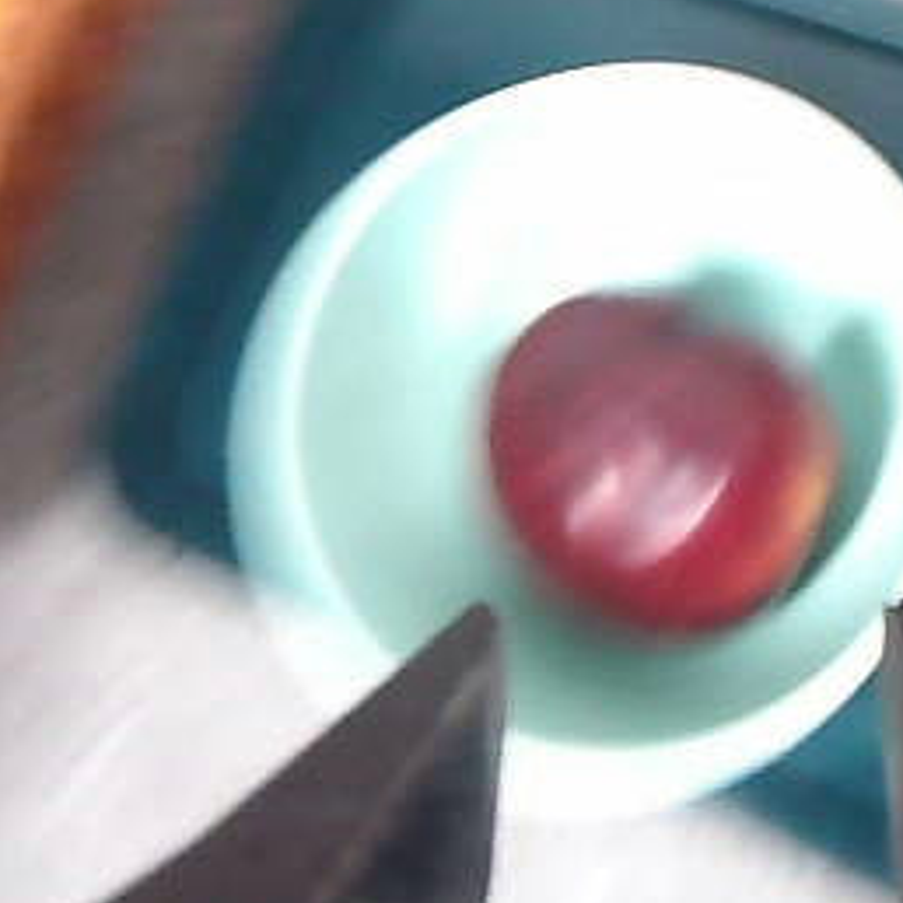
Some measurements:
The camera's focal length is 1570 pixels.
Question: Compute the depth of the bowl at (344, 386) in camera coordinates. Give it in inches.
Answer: It's about 11.2 in away.

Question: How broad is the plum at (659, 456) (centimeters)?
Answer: Probably around 6.0 cm.

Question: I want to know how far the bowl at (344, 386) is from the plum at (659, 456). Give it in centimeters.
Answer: roughly 6.6 cm

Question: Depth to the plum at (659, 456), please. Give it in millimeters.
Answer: About 251 mm.

